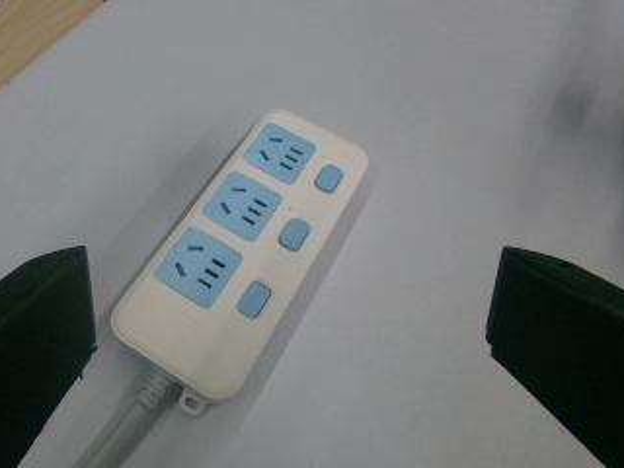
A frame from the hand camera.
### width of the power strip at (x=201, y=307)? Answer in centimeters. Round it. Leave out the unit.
7

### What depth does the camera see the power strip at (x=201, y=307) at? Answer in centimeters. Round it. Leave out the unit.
21

